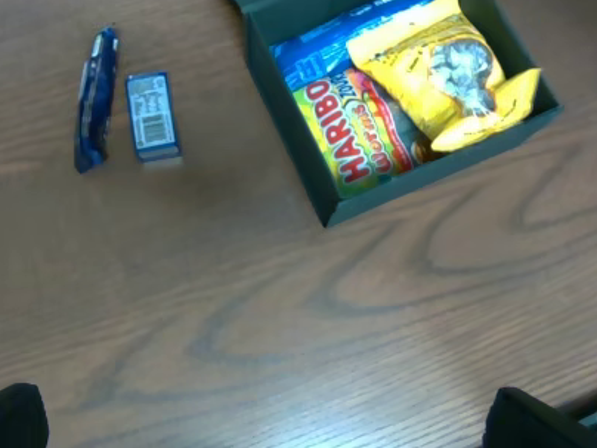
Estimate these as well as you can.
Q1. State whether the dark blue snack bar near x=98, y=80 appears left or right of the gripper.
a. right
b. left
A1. b

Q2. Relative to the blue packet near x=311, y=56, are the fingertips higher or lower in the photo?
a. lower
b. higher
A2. a

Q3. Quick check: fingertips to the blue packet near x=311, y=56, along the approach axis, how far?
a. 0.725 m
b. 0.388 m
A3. b

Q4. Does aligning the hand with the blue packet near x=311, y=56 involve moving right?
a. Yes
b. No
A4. a

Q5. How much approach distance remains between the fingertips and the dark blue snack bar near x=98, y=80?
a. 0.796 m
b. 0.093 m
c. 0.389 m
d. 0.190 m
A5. c

